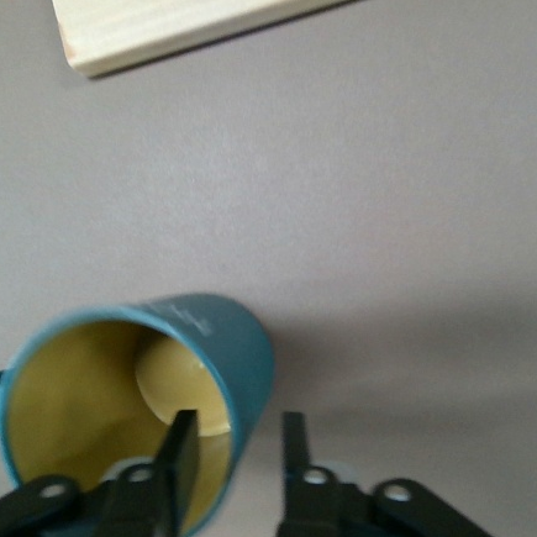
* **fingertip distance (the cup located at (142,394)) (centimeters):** 9.9
